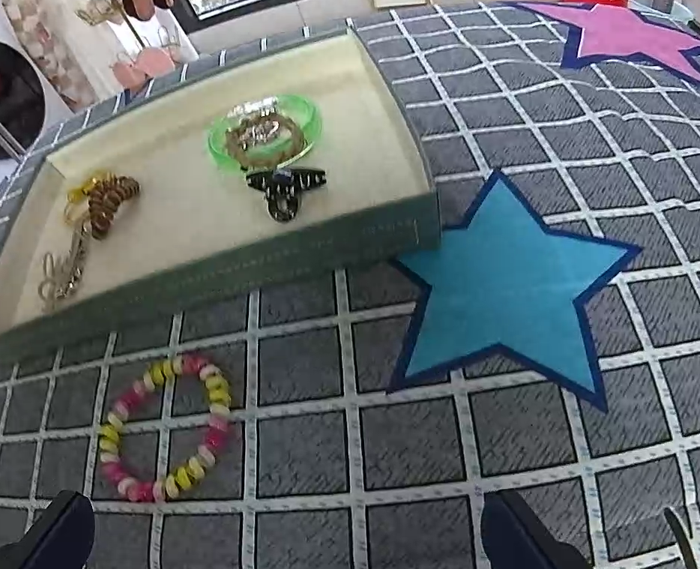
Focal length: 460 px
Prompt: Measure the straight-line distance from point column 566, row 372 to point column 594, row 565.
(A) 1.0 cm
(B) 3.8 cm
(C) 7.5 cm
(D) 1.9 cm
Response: C

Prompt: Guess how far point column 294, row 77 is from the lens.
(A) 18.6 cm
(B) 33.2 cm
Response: B

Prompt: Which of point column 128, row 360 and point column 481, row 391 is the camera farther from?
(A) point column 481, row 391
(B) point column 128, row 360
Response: B

